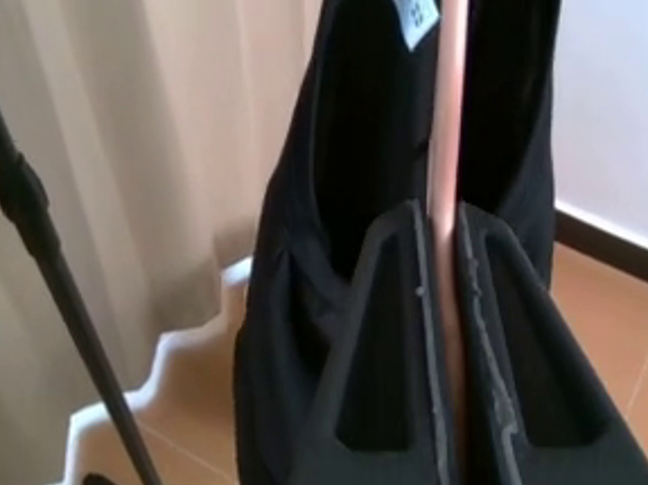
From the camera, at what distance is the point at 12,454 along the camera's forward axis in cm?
118.9

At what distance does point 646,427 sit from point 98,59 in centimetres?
113.0

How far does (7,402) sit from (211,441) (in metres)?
0.379

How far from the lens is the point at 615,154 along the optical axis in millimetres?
1424

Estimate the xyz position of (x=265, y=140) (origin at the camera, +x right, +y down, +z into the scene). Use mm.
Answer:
(-110, -192, 1426)

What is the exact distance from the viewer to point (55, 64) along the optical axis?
92.7 cm

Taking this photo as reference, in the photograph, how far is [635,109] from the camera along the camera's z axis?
52.86 inches

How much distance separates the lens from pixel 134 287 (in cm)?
128.6

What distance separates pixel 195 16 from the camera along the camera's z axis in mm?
1090

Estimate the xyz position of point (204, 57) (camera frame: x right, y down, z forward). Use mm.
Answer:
(-181, -281, 1152)

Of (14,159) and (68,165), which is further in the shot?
(68,165)

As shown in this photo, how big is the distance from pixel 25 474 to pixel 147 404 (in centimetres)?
24.4

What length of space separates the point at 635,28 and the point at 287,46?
61.3cm

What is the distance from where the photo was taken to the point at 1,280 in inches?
40.78

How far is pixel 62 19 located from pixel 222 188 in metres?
0.506

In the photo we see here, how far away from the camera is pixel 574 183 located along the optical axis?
1522 mm

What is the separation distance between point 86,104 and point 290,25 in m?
0.454

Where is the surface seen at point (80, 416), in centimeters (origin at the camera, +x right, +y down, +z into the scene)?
(-43.1, 31.0, 133.9)

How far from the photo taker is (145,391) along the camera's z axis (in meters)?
1.428
